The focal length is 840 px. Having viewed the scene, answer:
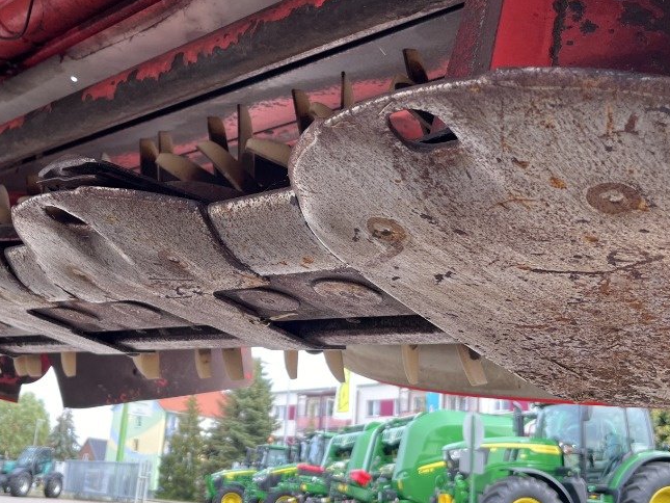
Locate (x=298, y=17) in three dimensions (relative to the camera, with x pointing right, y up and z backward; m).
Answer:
(-0.09, 0.58, -2.06)

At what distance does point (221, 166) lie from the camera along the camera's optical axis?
6.07ft

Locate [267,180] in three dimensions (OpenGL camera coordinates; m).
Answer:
(-0.16, 0.16, -1.91)

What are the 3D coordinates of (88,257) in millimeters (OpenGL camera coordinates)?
(-526, -13, -1766)

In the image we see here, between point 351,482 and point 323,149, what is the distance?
14.1 meters

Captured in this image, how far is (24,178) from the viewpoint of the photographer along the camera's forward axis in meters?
3.54

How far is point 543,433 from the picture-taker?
12.7 meters

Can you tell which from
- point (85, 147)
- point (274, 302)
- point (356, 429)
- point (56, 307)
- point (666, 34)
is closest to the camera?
point (666, 34)

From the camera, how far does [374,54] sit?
2403 mm

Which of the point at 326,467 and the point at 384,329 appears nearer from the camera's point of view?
the point at 384,329

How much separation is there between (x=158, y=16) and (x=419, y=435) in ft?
42.3

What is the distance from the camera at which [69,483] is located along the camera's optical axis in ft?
86.6

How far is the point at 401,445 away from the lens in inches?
581

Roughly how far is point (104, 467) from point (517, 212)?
26316mm

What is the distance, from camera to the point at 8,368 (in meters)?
4.41

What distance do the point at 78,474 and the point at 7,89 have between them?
1000 inches

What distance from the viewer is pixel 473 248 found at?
43.7 inches

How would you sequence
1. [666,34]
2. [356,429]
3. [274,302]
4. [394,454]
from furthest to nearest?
[356,429] → [394,454] → [274,302] → [666,34]

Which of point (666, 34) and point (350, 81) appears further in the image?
point (350, 81)

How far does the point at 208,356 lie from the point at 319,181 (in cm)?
167

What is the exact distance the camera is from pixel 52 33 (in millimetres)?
2516

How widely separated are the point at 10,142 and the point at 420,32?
151cm
